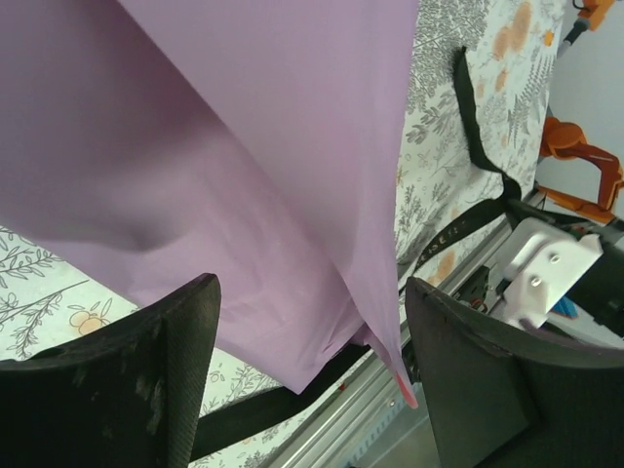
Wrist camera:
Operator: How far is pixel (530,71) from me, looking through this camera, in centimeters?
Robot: 44.5 centimeters, roughly.
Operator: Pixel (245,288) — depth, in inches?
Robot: Looks like 8.3 inches.
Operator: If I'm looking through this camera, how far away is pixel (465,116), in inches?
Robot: Looks like 14.6 inches.
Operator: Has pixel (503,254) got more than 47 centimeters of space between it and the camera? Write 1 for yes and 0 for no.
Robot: 0
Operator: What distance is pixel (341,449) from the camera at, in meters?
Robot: Pixel (341,449) sits about 0.430 meters away.
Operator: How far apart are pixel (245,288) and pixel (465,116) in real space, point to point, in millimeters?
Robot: The distance is about 286 millimeters.
